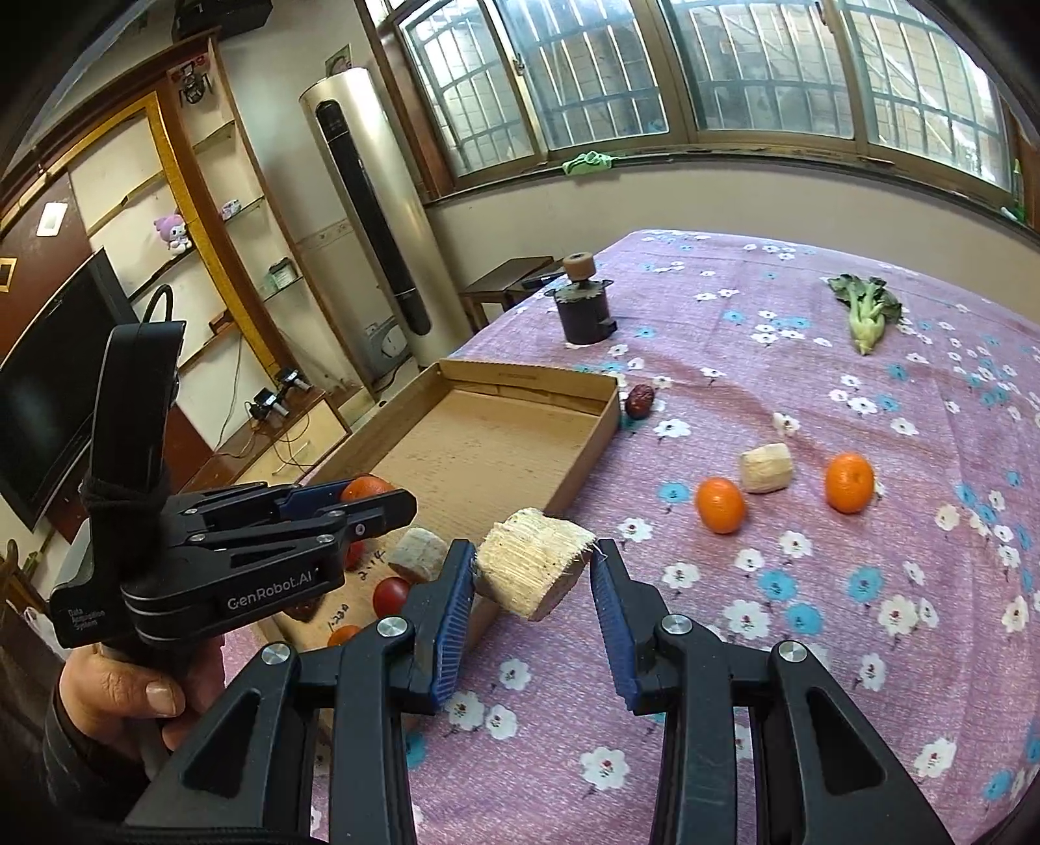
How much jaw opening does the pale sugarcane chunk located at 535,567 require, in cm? Around 2.9 centimetres across.
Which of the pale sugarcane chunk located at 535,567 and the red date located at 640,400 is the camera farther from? The red date is the farther one.
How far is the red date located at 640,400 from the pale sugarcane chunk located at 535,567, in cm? It comes to 23.0 centimetres.
